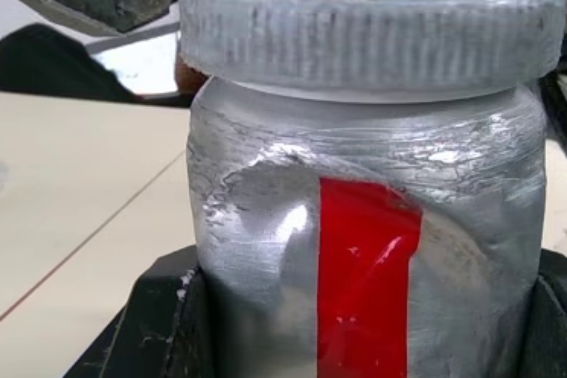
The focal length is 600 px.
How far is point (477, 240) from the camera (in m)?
0.069
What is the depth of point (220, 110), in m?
0.073
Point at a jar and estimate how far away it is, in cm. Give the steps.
Position in the image: (358, 346)
Edges: (205, 272), (535, 272)
Apparent size = 535 - 205 = 330 px
True size ≈ 4.3 cm
Depth = focal length * true size / apparent size = 600 * 4.3 / 330 = 7.8 cm
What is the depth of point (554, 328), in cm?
7.3
